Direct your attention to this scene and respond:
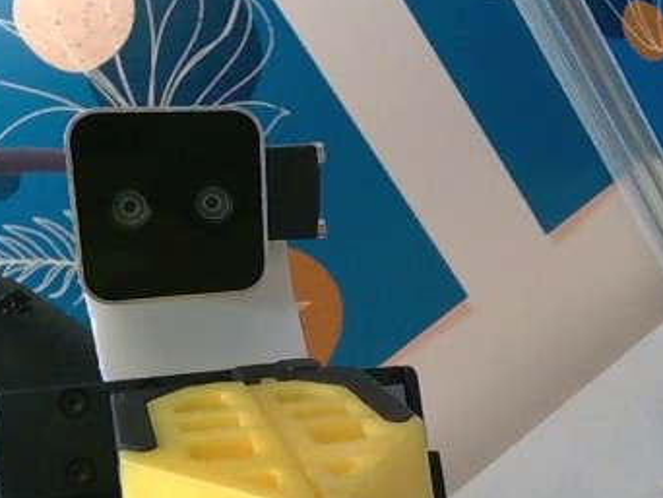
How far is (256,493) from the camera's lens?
0.321ft

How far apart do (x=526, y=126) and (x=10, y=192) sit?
50.5 centimetres

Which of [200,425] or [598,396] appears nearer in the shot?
[200,425]

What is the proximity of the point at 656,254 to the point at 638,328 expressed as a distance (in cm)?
8.4

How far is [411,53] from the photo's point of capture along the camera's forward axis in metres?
0.77

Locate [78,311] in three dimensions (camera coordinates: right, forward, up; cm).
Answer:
(-23.2, 69.9, -5.8)

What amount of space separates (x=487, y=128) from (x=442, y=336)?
0.22 m

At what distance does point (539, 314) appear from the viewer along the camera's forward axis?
814 millimetres

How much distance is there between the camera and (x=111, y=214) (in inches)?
6.79

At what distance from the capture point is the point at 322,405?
0.14 m

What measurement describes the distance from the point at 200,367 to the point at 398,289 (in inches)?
23.65

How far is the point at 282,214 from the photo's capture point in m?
0.18

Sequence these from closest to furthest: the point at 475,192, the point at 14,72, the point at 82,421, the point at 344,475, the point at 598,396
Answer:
1. the point at 344,475
2. the point at 82,421
3. the point at 14,72
4. the point at 598,396
5. the point at 475,192

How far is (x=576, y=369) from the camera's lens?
827 millimetres

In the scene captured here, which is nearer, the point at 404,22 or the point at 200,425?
the point at 200,425

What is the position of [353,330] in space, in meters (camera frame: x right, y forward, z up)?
(0.023, 0.763, -0.083)

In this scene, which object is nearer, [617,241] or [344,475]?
[344,475]

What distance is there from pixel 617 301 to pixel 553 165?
0.556 feet

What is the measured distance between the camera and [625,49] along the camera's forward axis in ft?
2.49

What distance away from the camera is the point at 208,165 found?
0.576ft

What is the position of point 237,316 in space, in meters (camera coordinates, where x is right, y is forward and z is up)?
(-0.023, 0.185, -0.017)

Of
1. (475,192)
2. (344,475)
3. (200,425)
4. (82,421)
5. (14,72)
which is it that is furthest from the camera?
(475,192)

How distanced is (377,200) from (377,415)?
25.10 inches
